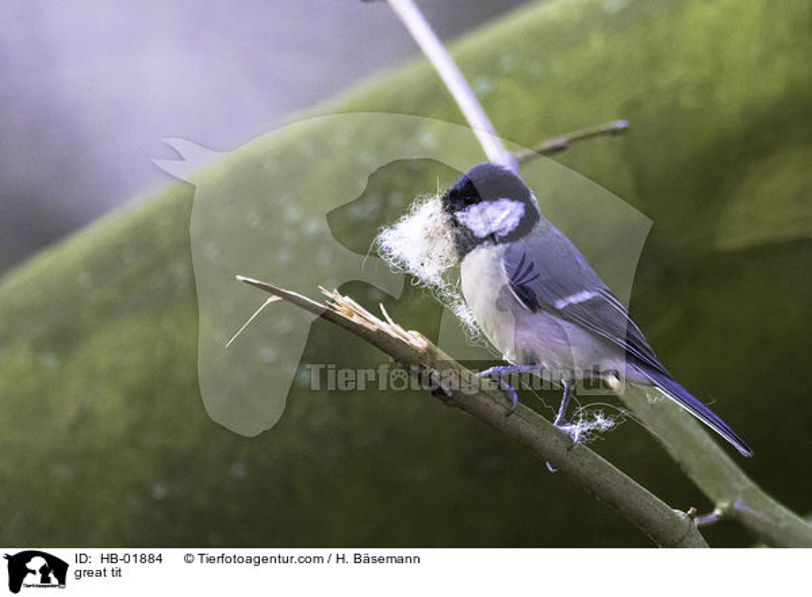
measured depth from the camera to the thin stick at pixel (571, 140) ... 40.6 cm.
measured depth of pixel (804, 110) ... 48.7 cm.
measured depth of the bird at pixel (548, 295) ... 39.1 cm.
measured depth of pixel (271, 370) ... 47.7 cm.
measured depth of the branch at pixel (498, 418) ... 33.5 cm.
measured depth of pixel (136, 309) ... 49.0 cm.
